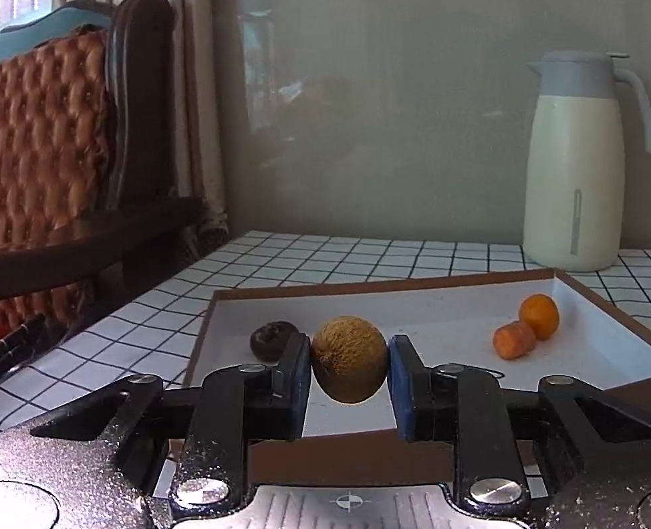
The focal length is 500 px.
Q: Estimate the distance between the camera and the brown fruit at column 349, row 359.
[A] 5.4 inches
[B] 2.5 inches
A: A
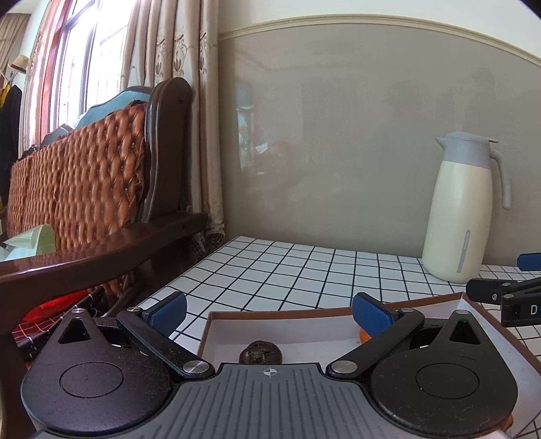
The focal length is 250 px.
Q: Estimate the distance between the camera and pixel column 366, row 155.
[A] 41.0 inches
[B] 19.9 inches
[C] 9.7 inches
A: B
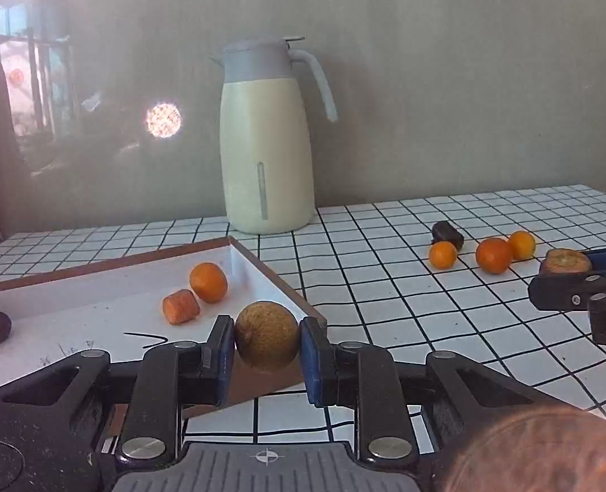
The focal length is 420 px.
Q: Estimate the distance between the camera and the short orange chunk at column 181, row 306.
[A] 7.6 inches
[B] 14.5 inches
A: B
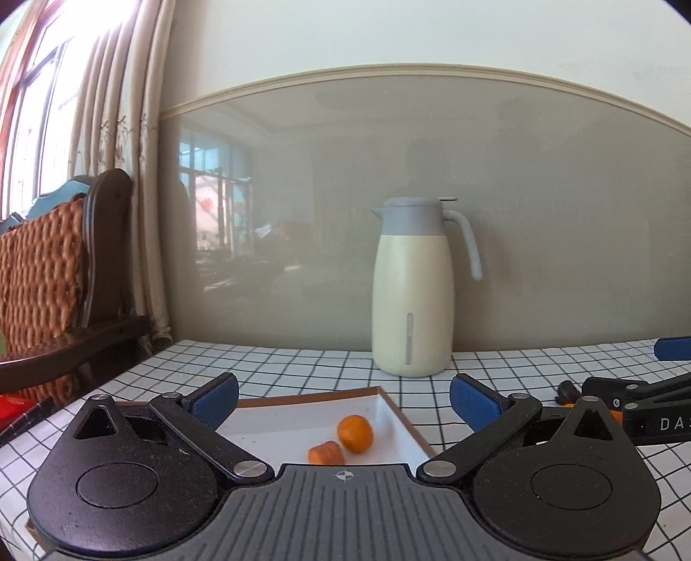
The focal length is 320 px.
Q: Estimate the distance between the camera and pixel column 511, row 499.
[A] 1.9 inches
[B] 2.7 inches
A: A
